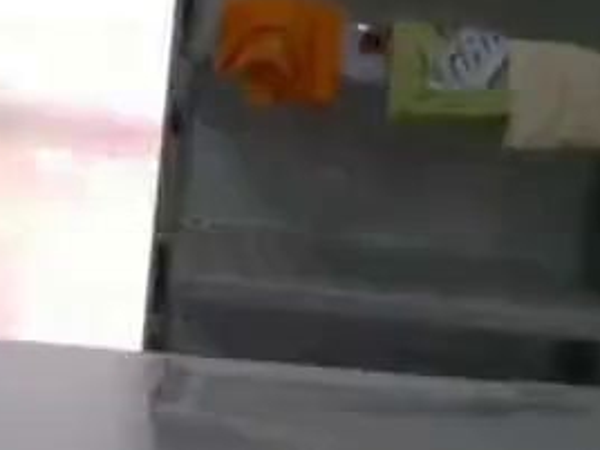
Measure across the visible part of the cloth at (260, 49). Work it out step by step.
Actual span: about 18.1 cm
Edges: (216, 49), (339, 49)
Apparent span = 339 - 216 = 123 px
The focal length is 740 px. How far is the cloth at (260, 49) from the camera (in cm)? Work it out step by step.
Depth = focal length * actual span / apparent span = 740 * 18.1 / 123 = 108.9 cm
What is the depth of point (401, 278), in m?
1.344
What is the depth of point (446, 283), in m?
1.354
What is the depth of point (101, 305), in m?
1.739
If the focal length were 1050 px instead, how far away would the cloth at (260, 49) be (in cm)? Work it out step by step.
Depth = focal length * actual span / apparent span = 1050 * 18.1 / 123 = 154.5 cm
